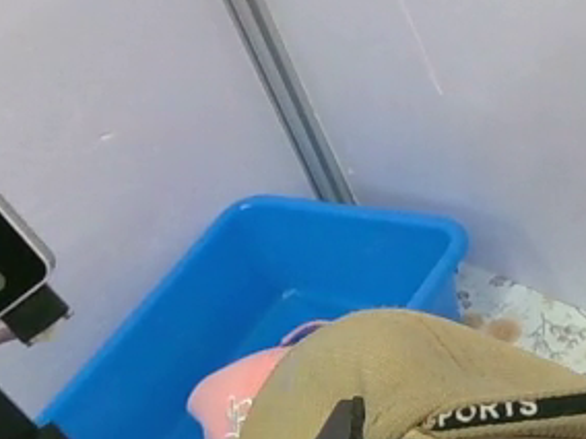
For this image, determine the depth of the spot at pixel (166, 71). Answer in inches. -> The spot at pixel (166, 71) sits 33.1 in from the camera.
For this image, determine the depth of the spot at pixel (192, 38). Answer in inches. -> The spot at pixel (192, 38) sits 33.4 in from the camera.
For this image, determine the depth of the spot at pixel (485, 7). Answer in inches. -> The spot at pixel (485, 7) sits 24.3 in from the camera.
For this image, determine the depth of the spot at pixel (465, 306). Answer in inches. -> The spot at pixel (465, 306) sits 33.2 in from the camera.
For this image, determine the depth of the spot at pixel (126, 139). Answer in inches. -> The spot at pixel (126, 139) sits 32.8 in from the camera.
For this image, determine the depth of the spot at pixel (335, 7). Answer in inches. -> The spot at pixel (335, 7) sits 30.1 in from the camera.
